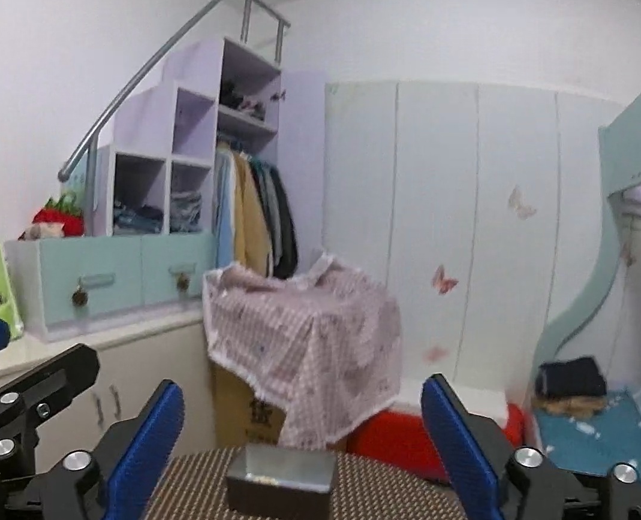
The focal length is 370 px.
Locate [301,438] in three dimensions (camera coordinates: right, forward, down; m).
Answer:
(-0.055, 1.050, 0.548)

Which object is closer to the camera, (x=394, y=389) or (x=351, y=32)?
(x=394, y=389)

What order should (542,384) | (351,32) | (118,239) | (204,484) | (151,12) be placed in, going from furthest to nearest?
(351,32), (151,12), (542,384), (118,239), (204,484)

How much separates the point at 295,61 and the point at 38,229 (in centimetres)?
169.5

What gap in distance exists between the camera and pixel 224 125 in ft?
5.43

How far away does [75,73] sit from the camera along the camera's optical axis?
43.70 inches

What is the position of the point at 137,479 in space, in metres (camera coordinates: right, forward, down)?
(-0.045, 0.072, 0.054)

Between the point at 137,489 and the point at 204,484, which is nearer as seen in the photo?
the point at 137,489

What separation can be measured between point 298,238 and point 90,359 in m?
1.77

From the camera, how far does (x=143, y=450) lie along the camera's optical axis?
79 millimetres

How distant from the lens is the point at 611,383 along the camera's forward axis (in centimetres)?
131.0

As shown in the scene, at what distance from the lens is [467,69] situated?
62.39 inches

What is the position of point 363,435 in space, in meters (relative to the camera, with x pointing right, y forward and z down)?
(0.198, 1.487, 0.761)

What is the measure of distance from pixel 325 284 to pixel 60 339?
1.19 m

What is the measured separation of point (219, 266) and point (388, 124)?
3.526 ft

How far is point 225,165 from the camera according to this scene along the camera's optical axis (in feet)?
4.91

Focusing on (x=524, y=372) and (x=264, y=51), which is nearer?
(x=524, y=372)

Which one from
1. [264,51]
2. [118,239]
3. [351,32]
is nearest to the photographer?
[118,239]

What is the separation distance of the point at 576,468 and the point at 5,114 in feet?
7.36

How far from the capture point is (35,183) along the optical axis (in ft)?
3.33

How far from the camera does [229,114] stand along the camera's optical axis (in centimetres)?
153.4

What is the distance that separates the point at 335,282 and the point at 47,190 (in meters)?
1.28

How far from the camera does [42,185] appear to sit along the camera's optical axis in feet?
3.44
